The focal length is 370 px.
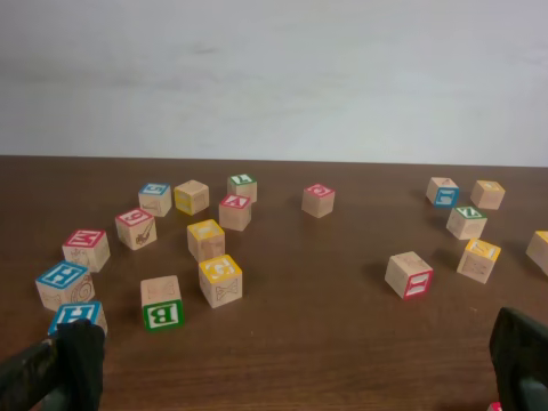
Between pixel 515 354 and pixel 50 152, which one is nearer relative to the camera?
pixel 515 354

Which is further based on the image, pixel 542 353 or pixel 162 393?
pixel 162 393

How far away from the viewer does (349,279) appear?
37.8 centimetres

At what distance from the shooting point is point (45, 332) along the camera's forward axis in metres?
0.30

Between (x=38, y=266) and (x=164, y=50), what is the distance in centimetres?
33.7

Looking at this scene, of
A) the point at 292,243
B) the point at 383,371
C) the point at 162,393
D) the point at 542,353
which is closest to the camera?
the point at 542,353

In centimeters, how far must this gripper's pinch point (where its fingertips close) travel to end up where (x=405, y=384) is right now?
22.8

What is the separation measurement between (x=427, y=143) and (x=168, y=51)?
447 mm

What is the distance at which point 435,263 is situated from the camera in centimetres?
40.8

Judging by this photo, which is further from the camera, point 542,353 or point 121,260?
point 121,260

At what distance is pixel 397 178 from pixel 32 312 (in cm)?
50.9

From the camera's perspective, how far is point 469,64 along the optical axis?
0.58 m

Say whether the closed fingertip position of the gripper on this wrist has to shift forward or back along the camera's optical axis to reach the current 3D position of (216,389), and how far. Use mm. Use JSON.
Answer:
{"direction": "forward", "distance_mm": 170}

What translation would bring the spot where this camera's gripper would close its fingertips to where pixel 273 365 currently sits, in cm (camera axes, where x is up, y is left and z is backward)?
(-9.0, 0.2, -19.0)

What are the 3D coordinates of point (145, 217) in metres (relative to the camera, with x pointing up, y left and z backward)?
(-0.013, 0.137, -0.401)

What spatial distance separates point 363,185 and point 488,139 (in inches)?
10.62

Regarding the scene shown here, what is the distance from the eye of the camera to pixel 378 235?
44.8 centimetres

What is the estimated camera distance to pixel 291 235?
0.44 m

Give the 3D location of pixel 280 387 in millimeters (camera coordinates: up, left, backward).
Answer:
(-133, -5, -269)

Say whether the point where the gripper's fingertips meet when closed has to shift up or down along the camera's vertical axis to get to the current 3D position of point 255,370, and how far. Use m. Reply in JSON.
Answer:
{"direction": "down", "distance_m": 0.091}

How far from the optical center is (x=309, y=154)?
63.4cm

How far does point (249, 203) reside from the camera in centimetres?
44.5

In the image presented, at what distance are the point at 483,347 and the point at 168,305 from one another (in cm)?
26.6

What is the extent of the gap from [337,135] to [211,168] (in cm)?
21.5

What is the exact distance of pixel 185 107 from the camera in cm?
58.0

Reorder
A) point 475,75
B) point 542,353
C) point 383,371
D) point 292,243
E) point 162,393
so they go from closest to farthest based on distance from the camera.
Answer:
point 542,353
point 162,393
point 383,371
point 292,243
point 475,75

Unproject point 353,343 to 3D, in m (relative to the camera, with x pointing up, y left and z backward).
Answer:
(-0.115, -0.066, -0.307)
